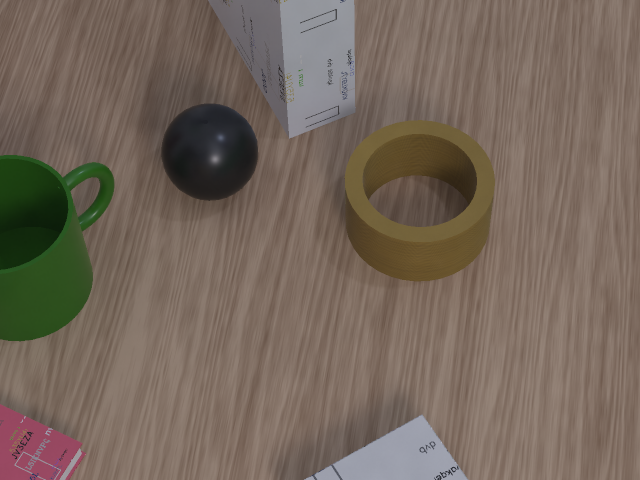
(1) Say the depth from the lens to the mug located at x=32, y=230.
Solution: ~1032 mm
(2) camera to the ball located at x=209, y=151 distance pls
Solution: ~995 mm
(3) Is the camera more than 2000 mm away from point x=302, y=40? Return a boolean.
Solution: false
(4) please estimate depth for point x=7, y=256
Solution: ~1021 mm
